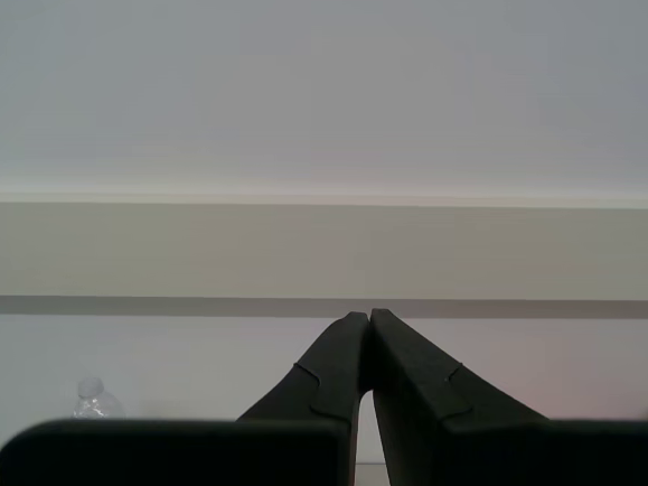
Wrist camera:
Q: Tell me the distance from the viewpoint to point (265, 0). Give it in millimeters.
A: 321 millimeters.
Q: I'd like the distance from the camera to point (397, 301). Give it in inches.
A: 15.7 inches.
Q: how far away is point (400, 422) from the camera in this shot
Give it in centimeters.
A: 7.4 centimeters.
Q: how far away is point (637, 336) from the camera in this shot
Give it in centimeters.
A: 42.3 centimeters.
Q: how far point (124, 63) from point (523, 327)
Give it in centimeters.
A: 41.2 centimeters.
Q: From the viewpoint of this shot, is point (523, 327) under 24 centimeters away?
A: No.
